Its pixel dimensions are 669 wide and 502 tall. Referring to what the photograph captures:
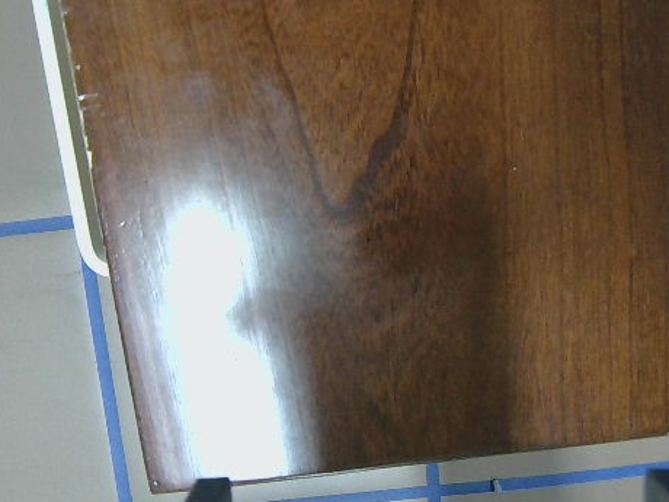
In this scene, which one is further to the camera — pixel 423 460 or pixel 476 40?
pixel 423 460

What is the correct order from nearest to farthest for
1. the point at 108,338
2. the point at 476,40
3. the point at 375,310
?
1. the point at 476,40
2. the point at 375,310
3. the point at 108,338

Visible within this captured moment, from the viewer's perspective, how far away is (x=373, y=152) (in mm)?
279

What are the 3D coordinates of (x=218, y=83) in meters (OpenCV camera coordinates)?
(-0.047, -0.068, 0.278)

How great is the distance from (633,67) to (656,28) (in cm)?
1.8

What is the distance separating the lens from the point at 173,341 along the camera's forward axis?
0.296 metres

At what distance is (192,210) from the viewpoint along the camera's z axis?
0.940ft

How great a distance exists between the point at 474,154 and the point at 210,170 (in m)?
0.110

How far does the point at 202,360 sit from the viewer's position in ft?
0.974

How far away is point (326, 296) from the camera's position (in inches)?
11.42

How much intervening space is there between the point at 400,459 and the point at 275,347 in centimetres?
7.5

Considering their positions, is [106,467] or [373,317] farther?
[106,467]

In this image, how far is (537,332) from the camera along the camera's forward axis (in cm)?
28.8

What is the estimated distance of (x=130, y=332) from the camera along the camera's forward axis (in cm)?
29.6

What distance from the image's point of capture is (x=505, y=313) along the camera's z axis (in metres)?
0.288

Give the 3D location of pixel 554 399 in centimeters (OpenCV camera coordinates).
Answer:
(9.7, 6.6, 29.3)

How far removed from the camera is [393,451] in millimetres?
300

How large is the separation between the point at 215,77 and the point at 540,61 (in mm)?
132

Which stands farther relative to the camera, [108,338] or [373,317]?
[108,338]

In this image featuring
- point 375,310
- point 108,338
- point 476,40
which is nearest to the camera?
point 476,40

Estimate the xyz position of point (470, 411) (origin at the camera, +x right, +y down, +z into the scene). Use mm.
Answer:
(60, 71, 295)

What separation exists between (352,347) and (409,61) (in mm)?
122

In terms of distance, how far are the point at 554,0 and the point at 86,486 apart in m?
0.488
